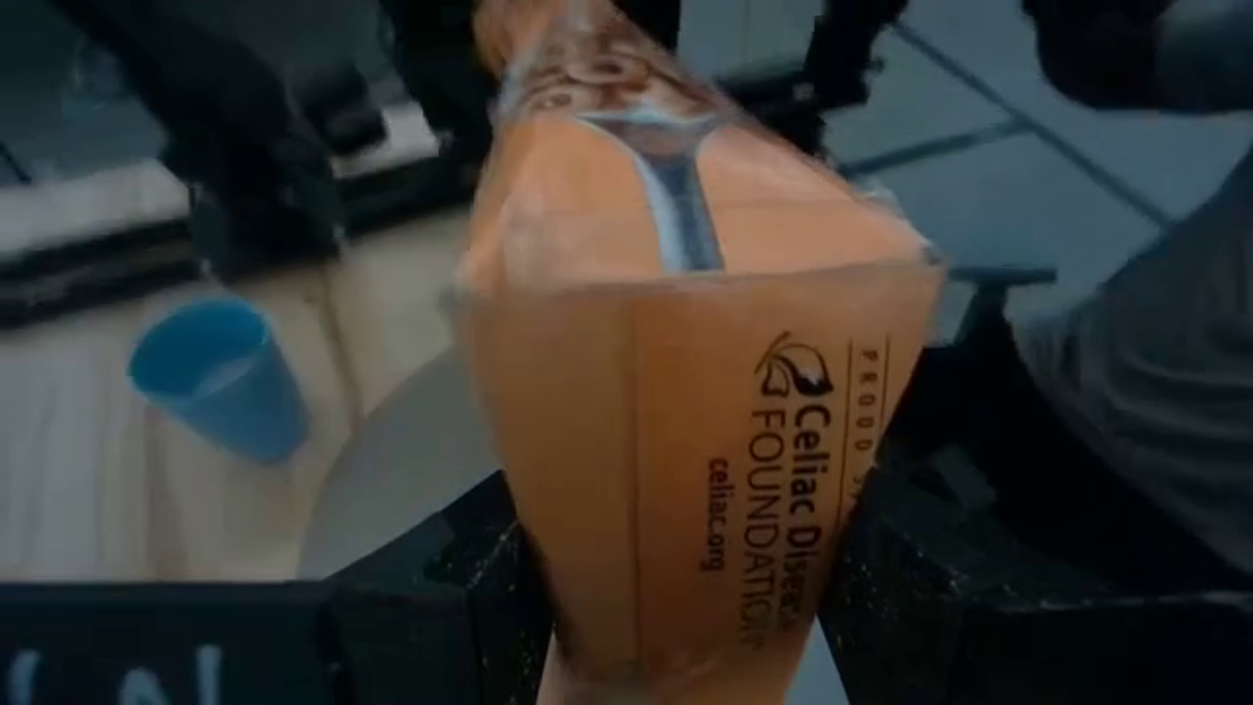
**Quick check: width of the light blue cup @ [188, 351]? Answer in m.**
0.074 m or so.

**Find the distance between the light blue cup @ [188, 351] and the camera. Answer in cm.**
Maybe 40.2 cm.

